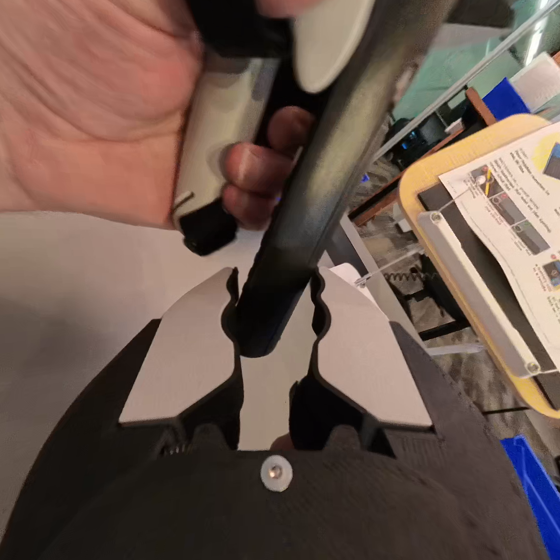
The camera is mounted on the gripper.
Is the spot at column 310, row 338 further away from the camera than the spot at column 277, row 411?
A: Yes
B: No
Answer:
A: Yes
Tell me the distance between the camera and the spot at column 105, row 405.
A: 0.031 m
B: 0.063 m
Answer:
B: 0.063 m
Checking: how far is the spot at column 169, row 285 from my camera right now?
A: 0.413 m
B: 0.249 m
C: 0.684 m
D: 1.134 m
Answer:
B: 0.249 m
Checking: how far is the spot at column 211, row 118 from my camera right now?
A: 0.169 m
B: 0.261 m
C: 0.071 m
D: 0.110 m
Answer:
D: 0.110 m
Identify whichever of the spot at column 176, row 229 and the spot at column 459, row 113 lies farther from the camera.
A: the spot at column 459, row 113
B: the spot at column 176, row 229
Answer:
A: the spot at column 459, row 113
